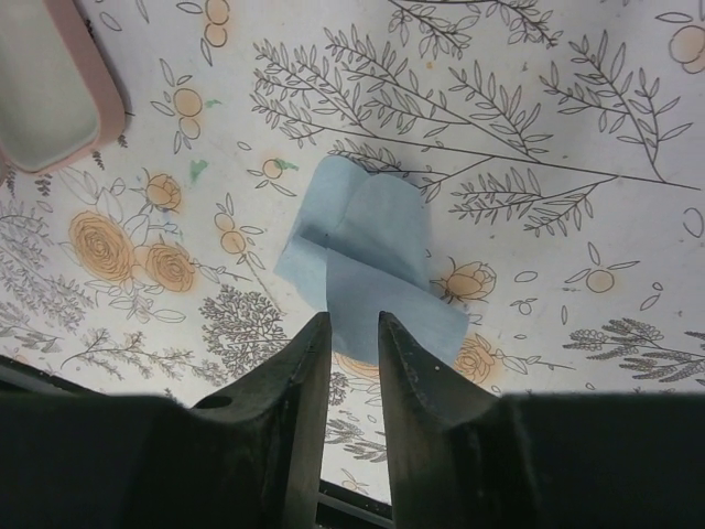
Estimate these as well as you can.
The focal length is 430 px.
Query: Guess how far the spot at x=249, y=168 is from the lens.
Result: ~17.8 cm
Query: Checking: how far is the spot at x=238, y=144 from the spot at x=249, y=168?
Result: ~1.0 cm
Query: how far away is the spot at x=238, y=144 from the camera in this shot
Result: ~17.4 cm
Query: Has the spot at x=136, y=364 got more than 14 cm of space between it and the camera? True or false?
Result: true
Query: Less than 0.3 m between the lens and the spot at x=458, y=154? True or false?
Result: true
